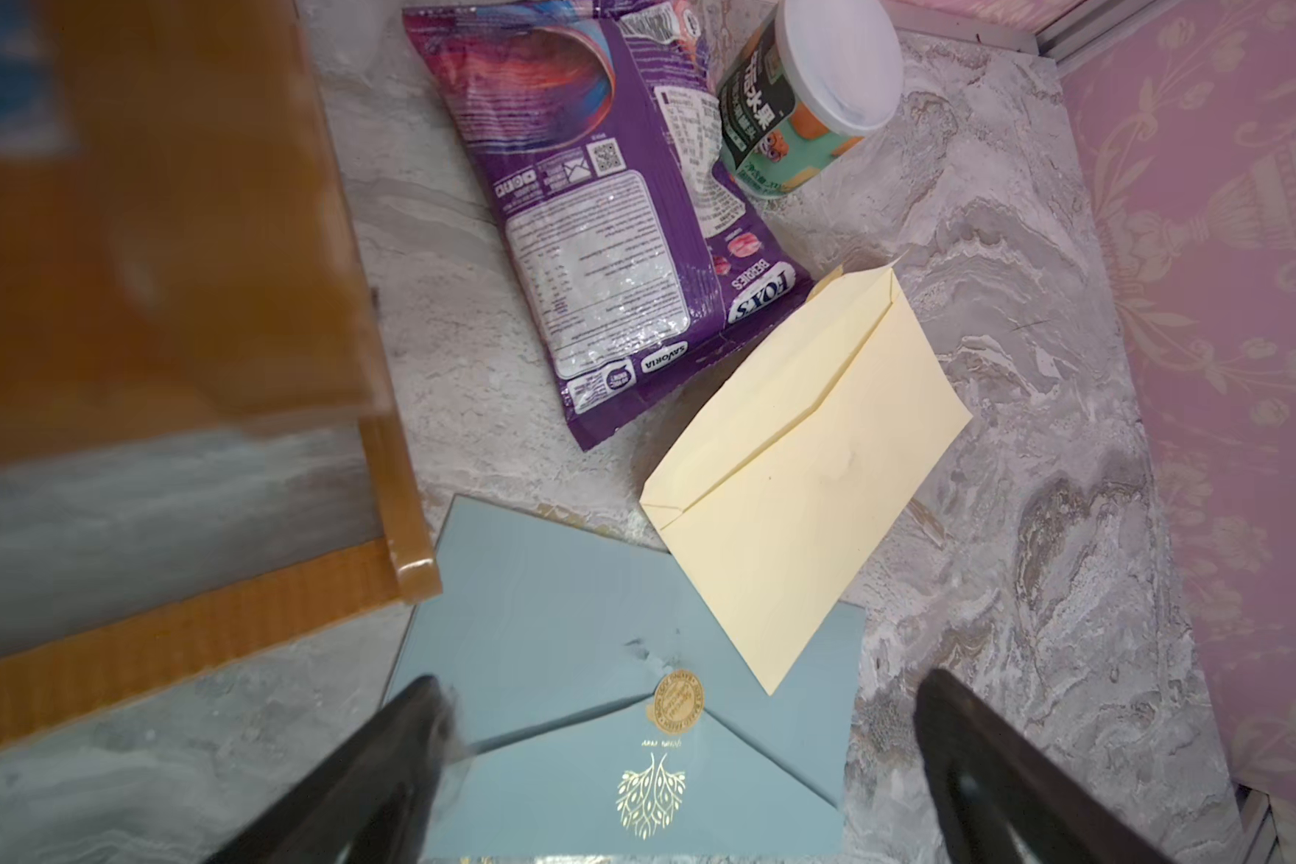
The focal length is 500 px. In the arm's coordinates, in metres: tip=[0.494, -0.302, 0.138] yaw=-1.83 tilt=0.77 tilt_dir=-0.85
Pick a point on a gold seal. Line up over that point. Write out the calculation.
Gold seal: at (677, 706)
Where the gripper would land: (542, 592)
Gap right in the image ≈ 0.061 m
Gap up in the image ≈ -0.050 m
Image right, in the arm's axes = (cos(yaw), sin(yaw)) = (cos(-1.83), sin(-1.83)) = (-0.256, -0.967)
Image up, in the arm's axes = (-sin(yaw), cos(yaw)) = (0.967, -0.256)
Move = gap right * image right + gap up * image up = 0.061 * (-0.256, -0.967) + (-0.050) * (0.967, -0.256) = (-0.064, -0.046) m
Target = tip + move = (0.494, -0.302) + (-0.064, -0.046) = (0.430, -0.348) m
Length of the move = sqrt((-0.064)^2 + (-0.046)^2) = 0.079 m
Lined up already (within 0.02 m)? 0.079 >= 0.02, so no
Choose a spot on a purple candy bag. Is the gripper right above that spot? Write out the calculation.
Purple candy bag: at (657, 272)
Where the gripper would land: (542, 592)
Gap right in the image ≈ 0.033 m
Gap up in the image ≈ 0.117 m
Image right, in the arm's axes = (cos(yaw), sin(yaw)) = (cos(-1.83), sin(-1.83)) = (-0.256, -0.967)
Image up, in the arm's axes = (-sin(yaw), cos(yaw)) = (0.967, -0.256)
Move = gap right * image right + gap up * image up = 0.033 * (-0.256, -0.967) + 0.117 * (0.967, -0.256) = (0.105, -0.062) m
Target = tip + move = (0.494, -0.302) + (0.105, -0.062) = (0.599, -0.364) m
Length of the move = sqrt(0.105^2 + (-0.062)^2) = 0.122 m
Lined up (within 0.02 m)? 0.122 >= 0.02, so no
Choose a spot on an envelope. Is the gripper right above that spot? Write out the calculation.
Envelope: at (780, 487)
Where the gripper would land: (542, 592)
Gap right in the image ≈ 0.120 m
Gap up in the image ≈ 0.039 m
Image right, in the arm's axes = (cos(yaw), sin(yaw)) = (cos(-1.83), sin(-1.83)) = (-0.256, -0.967)
Image up, in the arm's axes = (-sin(yaw), cos(yaw)) = (0.967, -0.256)
Move = gap right * image right + gap up * image up = 0.120 * (-0.256, -0.967) + 0.039 * (0.967, -0.256) = (0.007, -0.126) m
Target = tip + move = (0.494, -0.302) + (0.007, -0.126) = (0.501, -0.428) m
Length of the move = sqrt(0.007^2 + (-0.126)^2) = 0.126 m
Lined up (within 0.02 m)? 0.126 >= 0.02, so no
